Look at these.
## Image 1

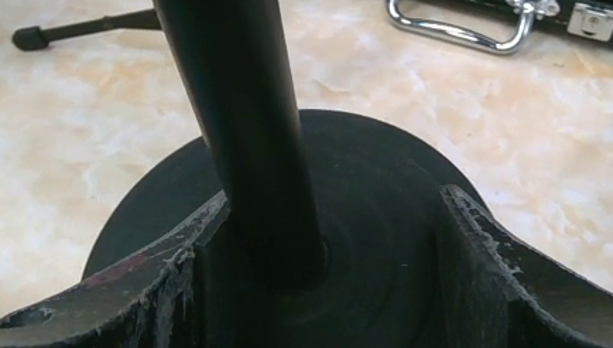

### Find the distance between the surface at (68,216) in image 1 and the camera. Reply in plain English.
The distance between the lens and the surface at (68,216) in image 1 is 34.8cm.

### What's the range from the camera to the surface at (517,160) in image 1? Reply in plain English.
The camera sees the surface at (517,160) in image 1 at a depth of 35.5cm.

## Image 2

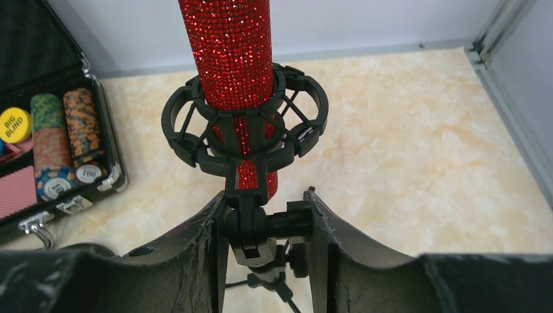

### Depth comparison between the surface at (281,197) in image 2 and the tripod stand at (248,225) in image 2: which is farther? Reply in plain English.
Between the surface at (281,197) in image 2 and the tripod stand at (248,225) in image 2, the greater distance from the camera belongs to the surface at (281,197) in image 2.

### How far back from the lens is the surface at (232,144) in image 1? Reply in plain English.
The distance from the camera to the surface at (232,144) in image 1 comes out to 10.9cm.

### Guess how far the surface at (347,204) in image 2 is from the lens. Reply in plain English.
The camera sees the surface at (347,204) in image 2 at a depth of 33.8cm.

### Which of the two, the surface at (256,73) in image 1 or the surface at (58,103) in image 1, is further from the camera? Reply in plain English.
Of the surface at (256,73) in image 1 and the surface at (58,103) in image 1, the more distant from the viewpoint is the surface at (58,103) in image 1.

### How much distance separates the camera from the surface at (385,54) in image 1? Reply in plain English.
Relative to the camera, the surface at (385,54) in image 1 sits at a depth of 41.6cm.

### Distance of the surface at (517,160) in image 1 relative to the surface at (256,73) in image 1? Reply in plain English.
The 3D distance between the surface at (256,73) in image 1 and the surface at (517,160) in image 1 comes to 29.0cm.

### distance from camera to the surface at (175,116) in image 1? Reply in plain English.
The surface at (175,116) in image 1 is at a depth of 38.9cm.

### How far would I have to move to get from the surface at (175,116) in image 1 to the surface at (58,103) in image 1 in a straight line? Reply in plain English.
distance from the surface at (175,116) in image 1 to the surface at (58,103) in image 1 is roughly 7.8cm

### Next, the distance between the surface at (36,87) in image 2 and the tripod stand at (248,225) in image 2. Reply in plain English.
The 3D distance between the surface at (36,87) in image 2 and the tripod stand at (248,225) in image 2 comes to 47.6cm.

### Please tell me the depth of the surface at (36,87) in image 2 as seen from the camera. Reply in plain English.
The surface at (36,87) in image 2 has a depth from the camera of 41.5cm.

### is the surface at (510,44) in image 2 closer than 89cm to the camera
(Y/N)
Y.

